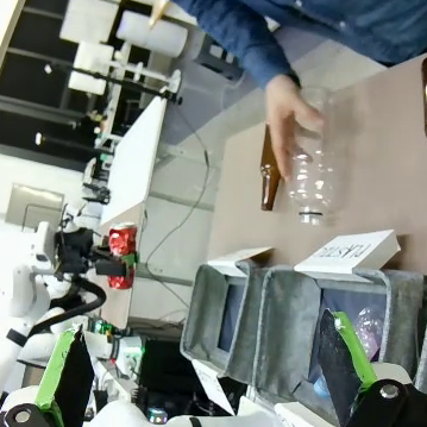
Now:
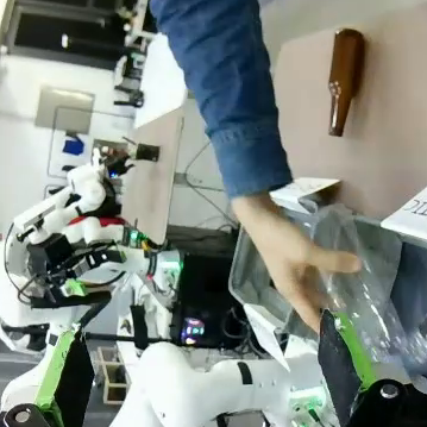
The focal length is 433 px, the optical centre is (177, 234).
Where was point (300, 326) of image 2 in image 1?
[242, 371]
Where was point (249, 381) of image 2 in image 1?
out of view
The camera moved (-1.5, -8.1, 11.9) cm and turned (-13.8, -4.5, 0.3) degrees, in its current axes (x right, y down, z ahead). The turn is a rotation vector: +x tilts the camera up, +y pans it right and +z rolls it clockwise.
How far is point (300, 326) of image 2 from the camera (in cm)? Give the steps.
Same point in image 1: (242, 371)
Lens distortion: too large to triangulate
Depth ≈ 63.1 cm
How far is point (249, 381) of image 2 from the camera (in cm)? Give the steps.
Same point in image 1: out of view, so can't triangulate
Depth ≈ 77.0 cm
